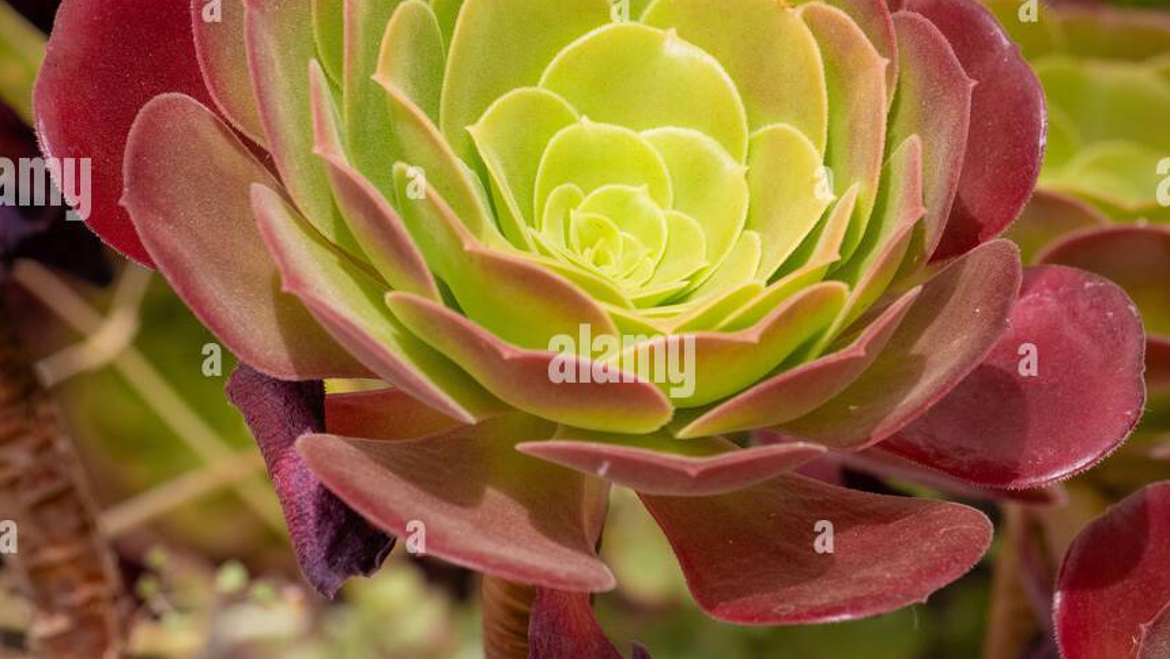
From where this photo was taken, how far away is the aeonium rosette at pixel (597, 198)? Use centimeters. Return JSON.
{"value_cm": 41.0}
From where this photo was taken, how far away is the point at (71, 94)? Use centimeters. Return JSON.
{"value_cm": 39.7}
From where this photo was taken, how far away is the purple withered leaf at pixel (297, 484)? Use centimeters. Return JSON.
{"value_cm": 38.5}
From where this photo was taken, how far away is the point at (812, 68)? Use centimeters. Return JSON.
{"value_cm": 40.2}
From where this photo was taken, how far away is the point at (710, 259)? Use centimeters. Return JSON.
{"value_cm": 40.9}
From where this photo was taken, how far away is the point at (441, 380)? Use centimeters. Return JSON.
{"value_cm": 39.1}
